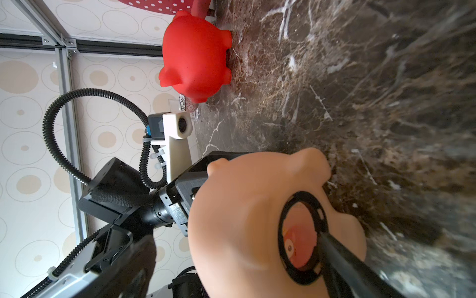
(1) Should the photographer's focus distance for the peach-pink plastic piggy bank at (225, 217) be set farther or nearer compared with that for the red piggy bank at (195, 71)?
Solution: nearer
(2) To make the peach-pink plastic piggy bank at (225, 217) as far from the camera as the red piggy bank at (195, 71), which way would the peach-pink plastic piggy bank at (225, 217) need to move, toward the camera or away from the camera?
Solution: away from the camera
